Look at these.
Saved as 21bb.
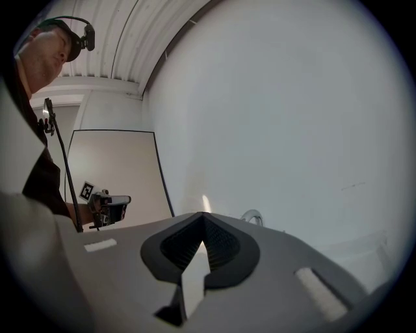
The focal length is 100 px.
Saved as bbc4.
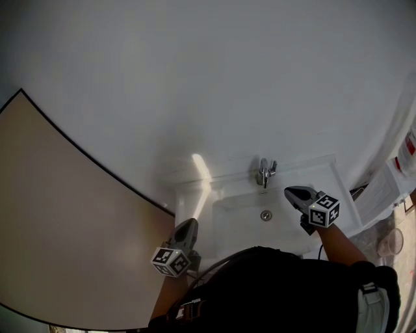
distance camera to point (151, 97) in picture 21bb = 117.6 cm
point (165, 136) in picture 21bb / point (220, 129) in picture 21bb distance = 60.8 cm
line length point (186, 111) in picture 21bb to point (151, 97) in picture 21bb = 105.9 cm
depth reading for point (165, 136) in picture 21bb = 86.3 cm
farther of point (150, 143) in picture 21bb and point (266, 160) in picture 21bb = point (150, 143) in picture 21bb
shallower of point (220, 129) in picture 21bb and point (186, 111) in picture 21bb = point (220, 129) in picture 21bb
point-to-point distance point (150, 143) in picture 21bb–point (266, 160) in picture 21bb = 110.8 cm
